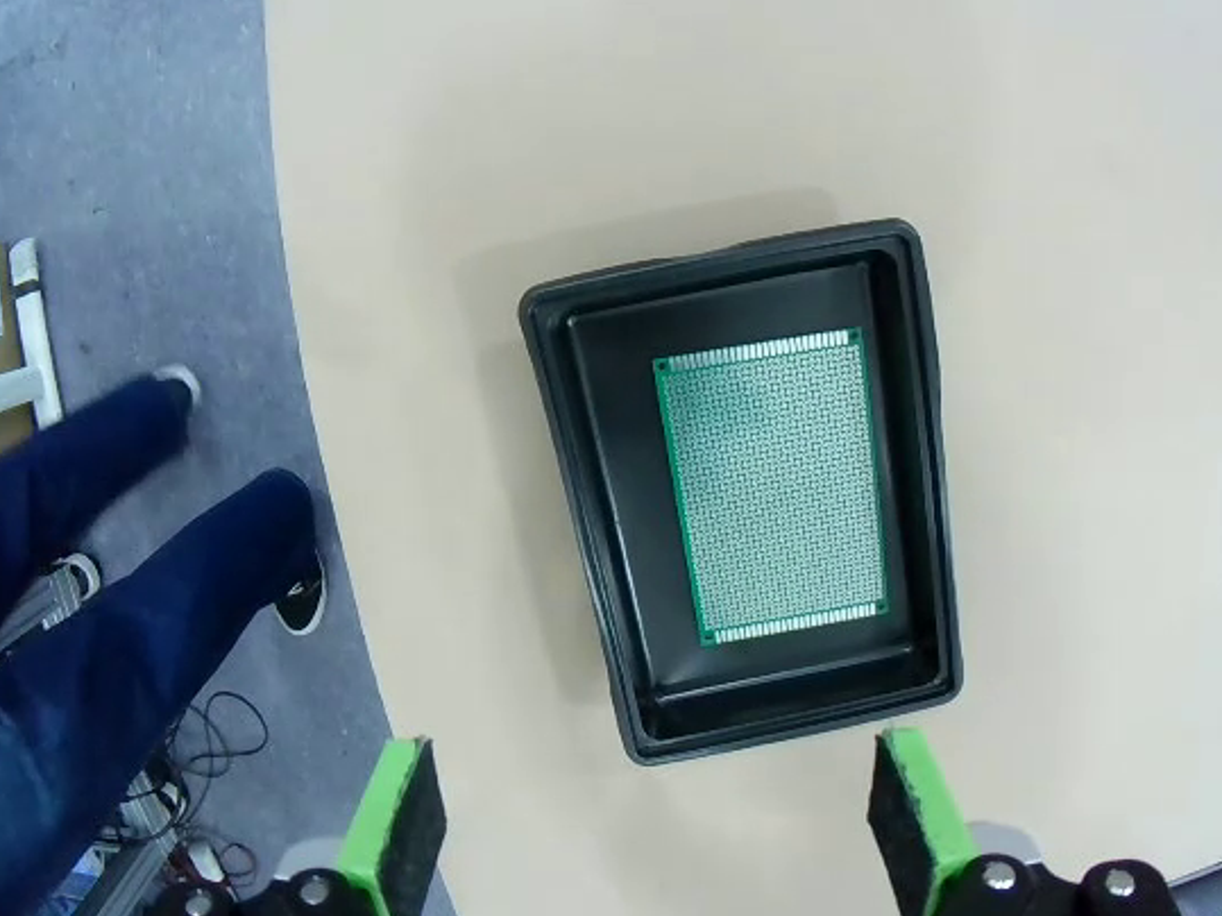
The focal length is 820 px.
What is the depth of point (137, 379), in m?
1.048
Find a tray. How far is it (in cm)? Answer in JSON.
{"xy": [579, 513], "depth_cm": 28.1}
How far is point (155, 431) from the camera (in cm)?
101.7
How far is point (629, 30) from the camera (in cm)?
26.1
